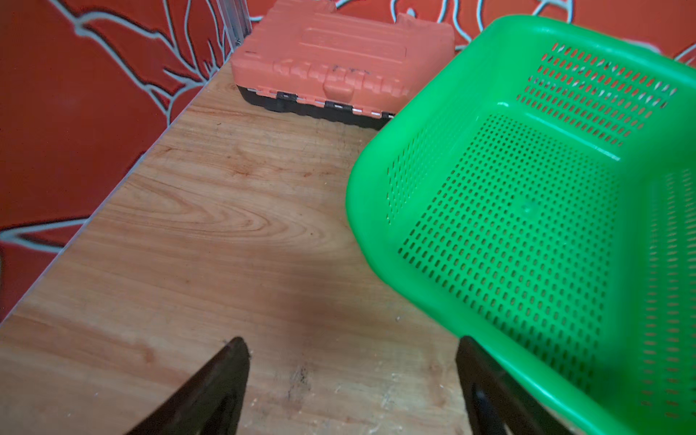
fingertip proximity winner the orange toolbox @ column 339, row 60 vs the green perforated basket @ column 527, row 207: The green perforated basket
